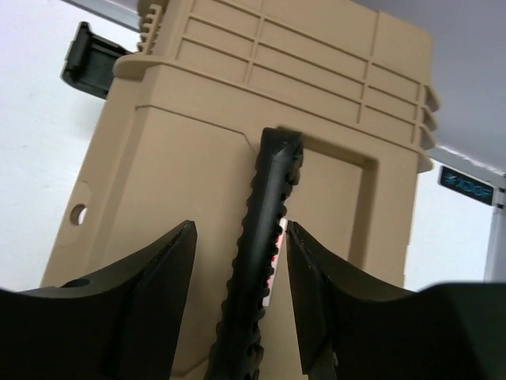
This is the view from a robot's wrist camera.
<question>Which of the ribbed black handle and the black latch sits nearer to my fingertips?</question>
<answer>ribbed black handle</answer>
